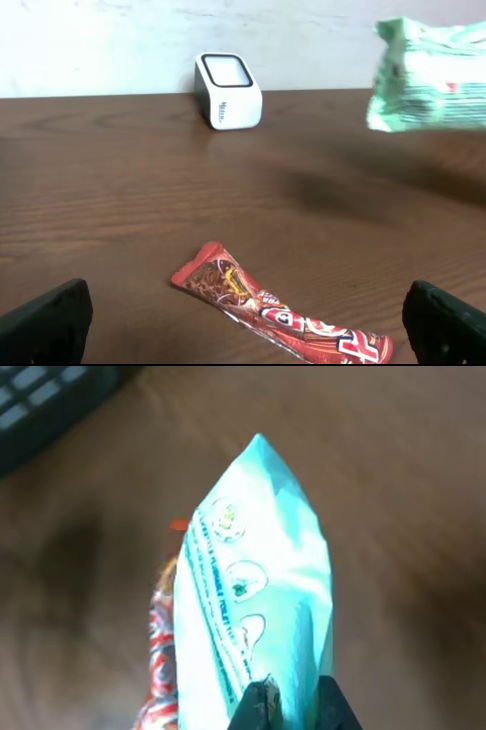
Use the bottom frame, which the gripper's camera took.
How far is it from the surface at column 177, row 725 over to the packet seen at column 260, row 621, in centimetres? Approx. 22.5 centimetres
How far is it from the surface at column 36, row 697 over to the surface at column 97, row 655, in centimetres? Approx. 5.5 centimetres
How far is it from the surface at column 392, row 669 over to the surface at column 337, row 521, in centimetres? Approx. 12.2 centimetres
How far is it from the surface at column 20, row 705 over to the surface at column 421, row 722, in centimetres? Approx. 29.4 centimetres
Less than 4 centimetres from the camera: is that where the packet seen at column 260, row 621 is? No
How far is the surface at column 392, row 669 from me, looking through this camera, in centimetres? Approx. 29.6 centimetres
